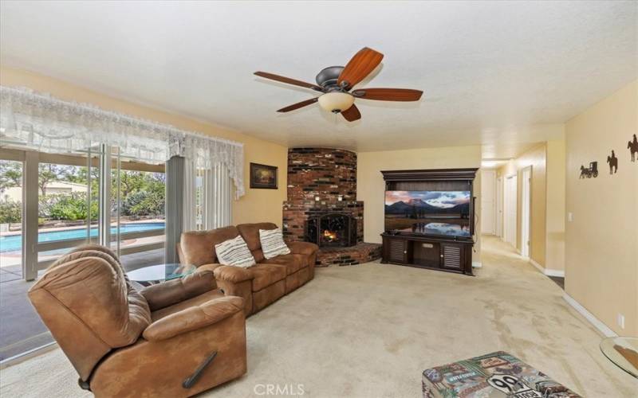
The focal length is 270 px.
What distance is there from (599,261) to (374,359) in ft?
8.98

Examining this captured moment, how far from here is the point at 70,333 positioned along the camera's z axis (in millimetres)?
1403

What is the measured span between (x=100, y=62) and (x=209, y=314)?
82.9 inches

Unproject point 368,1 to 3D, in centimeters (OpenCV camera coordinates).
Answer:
(26, -104, 142)

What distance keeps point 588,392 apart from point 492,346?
0.64 meters

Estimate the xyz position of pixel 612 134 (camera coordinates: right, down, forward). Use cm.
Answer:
(294, -65, 270)

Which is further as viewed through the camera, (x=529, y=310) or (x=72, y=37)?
(x=529, y=310)

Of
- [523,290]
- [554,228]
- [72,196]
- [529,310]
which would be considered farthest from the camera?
[554,228]

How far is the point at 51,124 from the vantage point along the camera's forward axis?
231cm

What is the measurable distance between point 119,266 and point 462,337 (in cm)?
308

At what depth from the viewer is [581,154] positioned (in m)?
3.25

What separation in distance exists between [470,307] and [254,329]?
8.47ft

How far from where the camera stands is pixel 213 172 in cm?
399

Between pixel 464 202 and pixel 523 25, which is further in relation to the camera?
pixel 464 202

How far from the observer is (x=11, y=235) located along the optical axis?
2.40 meters

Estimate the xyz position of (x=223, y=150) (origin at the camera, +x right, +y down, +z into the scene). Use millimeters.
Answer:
(-1430, -736, 4047)

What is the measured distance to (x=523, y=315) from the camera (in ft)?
10.2

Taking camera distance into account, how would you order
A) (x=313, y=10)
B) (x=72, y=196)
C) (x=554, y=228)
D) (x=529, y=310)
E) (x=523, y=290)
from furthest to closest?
1. (x=554, y=228)
2. (x=523, y=290)
3. (x=529, y=310)
4. (x=72, y=196)
5. (x=313, y=10)

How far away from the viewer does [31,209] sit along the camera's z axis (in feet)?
8.19

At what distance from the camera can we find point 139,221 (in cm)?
324

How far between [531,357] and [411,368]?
109 cm

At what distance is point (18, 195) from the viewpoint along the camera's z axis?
2412mm

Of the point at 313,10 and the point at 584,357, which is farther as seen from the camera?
the point at 584,357
